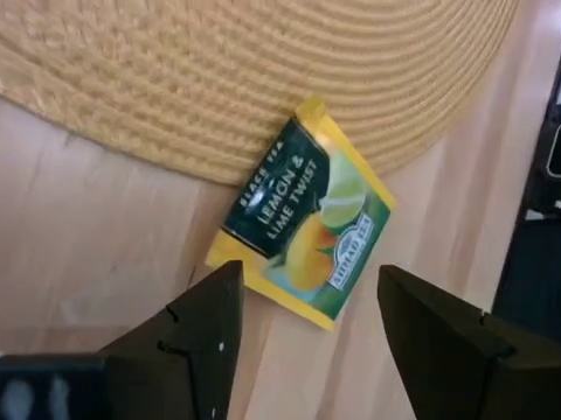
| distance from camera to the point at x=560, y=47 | 29 cm |
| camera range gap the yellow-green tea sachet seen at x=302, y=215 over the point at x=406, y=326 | 4 cm |
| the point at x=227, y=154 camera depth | 12 cm |
